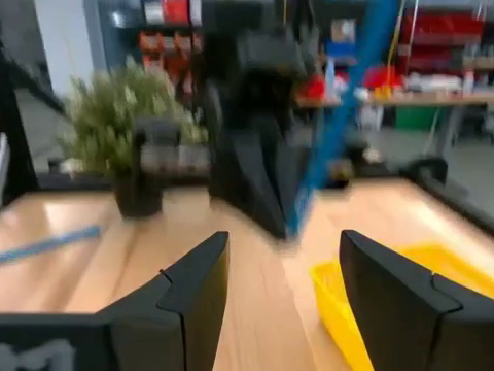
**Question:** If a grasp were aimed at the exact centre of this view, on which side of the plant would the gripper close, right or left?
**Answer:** right

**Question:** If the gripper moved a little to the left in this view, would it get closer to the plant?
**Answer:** yes

